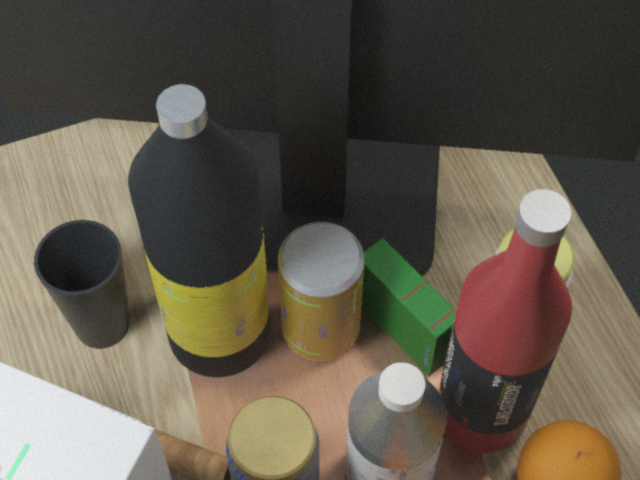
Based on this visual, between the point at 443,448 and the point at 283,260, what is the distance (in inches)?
8.06

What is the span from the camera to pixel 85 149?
1.054 metres

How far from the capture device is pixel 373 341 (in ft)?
3.115

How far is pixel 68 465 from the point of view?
2.157 feet

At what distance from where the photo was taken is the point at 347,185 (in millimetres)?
1020

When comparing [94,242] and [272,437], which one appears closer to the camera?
[272,437]

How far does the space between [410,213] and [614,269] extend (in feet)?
2.566

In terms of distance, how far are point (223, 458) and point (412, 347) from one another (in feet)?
0.590

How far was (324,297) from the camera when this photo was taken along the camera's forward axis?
33.05 inches

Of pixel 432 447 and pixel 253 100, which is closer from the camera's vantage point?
pixel 432 447

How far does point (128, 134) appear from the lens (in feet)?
3.488

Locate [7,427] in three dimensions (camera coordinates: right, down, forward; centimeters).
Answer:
(-18.7, 11.2, 67.0)

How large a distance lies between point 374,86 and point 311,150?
7.8cm

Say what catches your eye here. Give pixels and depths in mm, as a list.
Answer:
- box [406, 306]: 884 mm

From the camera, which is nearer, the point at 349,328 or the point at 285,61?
the point at 285,61

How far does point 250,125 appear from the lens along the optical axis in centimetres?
94.1

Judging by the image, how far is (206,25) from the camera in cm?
84.0

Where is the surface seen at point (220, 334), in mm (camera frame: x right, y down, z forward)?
(-77, 73, 865)
